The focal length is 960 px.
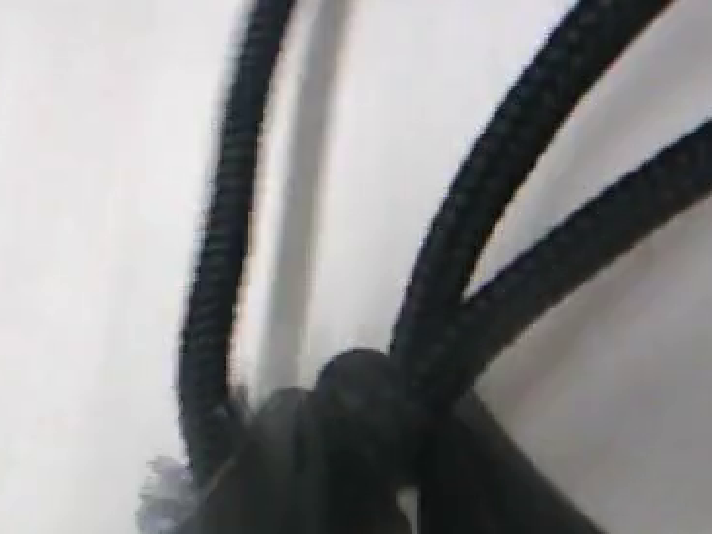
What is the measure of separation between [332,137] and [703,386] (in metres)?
0.078

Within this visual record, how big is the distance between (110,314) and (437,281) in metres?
0.088

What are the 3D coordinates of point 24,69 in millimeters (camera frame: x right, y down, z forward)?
(-65, -39, 189)

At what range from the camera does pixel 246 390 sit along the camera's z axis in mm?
178

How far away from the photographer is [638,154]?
0.527 feet

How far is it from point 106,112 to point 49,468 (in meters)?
0.071

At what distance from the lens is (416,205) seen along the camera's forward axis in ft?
0.561

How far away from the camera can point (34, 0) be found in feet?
0.615

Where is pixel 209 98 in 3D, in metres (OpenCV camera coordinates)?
(-0.028, -0.032, 0.181)

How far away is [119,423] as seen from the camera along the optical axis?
0.189 metres

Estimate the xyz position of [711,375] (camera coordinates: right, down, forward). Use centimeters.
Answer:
(6.1, 1.8, 16.3)

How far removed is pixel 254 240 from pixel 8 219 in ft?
0.172

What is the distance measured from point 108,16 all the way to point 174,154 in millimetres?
29

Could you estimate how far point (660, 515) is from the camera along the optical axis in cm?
16.7

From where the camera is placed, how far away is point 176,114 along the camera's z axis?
18.3cm

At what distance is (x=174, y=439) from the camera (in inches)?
7.31

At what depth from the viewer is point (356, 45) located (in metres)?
0.171

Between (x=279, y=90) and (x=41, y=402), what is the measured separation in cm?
7.8
